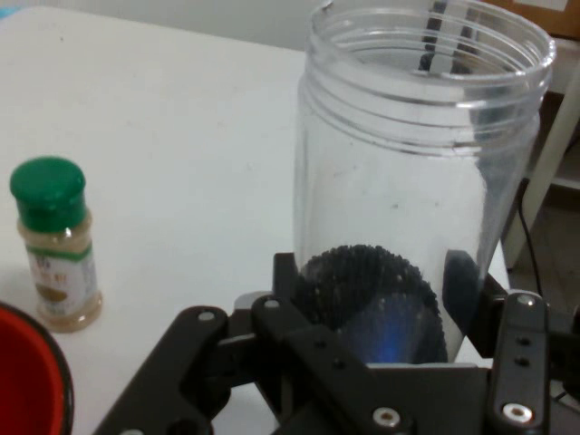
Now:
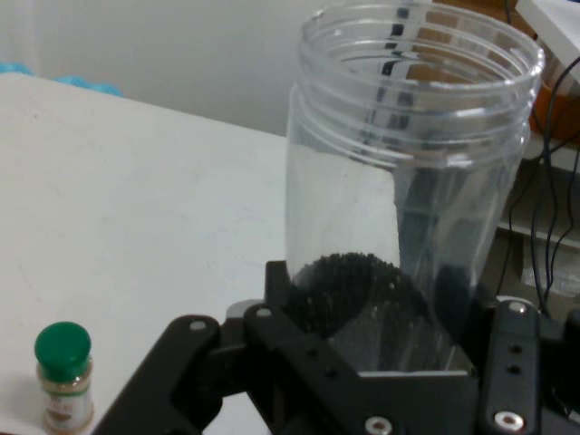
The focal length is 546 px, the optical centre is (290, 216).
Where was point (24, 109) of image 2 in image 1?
[46, 33]
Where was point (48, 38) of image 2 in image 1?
out of view
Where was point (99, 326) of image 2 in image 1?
[115, 221]
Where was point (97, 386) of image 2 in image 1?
[109, 279]
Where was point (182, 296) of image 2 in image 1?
[217, 196]
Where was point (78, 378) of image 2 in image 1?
[70, 230]
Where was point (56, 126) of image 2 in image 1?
[80, 47]
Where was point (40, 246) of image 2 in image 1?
[52, 146]
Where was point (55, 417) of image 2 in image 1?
[47, 296]
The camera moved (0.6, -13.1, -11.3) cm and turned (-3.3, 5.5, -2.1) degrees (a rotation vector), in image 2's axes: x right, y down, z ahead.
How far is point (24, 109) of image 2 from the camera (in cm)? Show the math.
In image 1: (46, 33)
Lens distortion: small
With the camera's turn undone = (46, 33) rotated by (3.3, -5.5, 2.1) degrees = (-18, -23)
Parallax in y = -23 - 109 = -132 px
Pixels from centre = -23 - 216 = -239 px
Depth = (focal length * move down - pixels from centre * move ahead) / parallax = (546 * (-13.1) - (-239) * (-11.3)) / (-132) = (-7152.6 - 2700.7) / (-132) = -9853.3 / (-132) = 74.6 cm
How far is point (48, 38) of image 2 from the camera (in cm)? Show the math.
In image 1: out of view, so can't triangulate
Depth by eye ~ 107.8 cm
